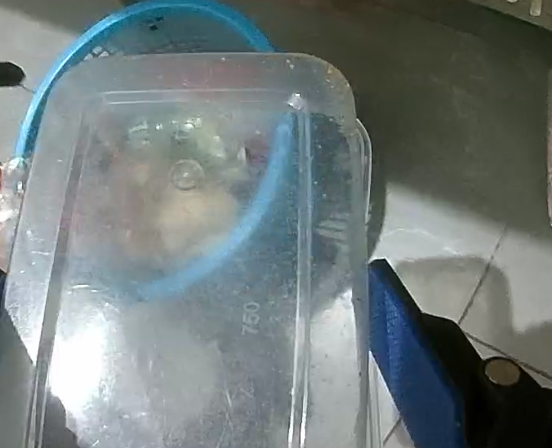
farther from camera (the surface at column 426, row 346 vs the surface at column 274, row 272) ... surface at column 274, row 272
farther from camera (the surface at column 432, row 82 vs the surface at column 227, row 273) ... surface at column 432, row 82
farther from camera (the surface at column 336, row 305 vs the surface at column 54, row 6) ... surface at column 54, row 6
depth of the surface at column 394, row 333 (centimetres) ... 10.7
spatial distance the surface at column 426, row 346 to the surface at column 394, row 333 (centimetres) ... 1.2
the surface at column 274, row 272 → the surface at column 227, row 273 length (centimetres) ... 1.1
